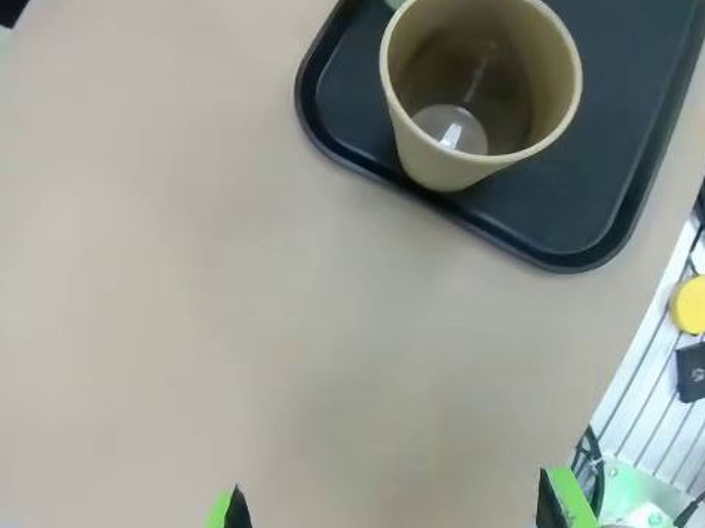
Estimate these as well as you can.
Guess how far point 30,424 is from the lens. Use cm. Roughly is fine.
39 cm
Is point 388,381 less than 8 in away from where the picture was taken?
No
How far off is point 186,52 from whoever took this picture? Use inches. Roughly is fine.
15 in
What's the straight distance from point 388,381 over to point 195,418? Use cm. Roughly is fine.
15 cm
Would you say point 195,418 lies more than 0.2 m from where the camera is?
Yes
